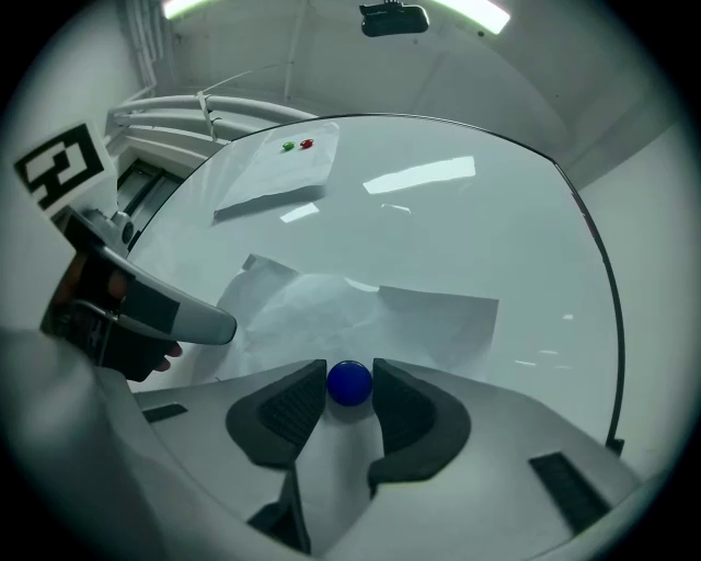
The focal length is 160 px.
The segment joining pixel (238, 329) and the blue magnet at (351, 382) has a length of 10.1 cm.
Along the camera's viewing axis, pixel (238, 329) is 12.1 cm out.
The blue magnet at (351, 382) lies at roughly 9.8 cm from the camera.
The nearer to the camera, of pixel (467, 267) and pixel (425, 353), is pixel (425, 353).
The depth of pixel (266, 342) is 11.5 cm.
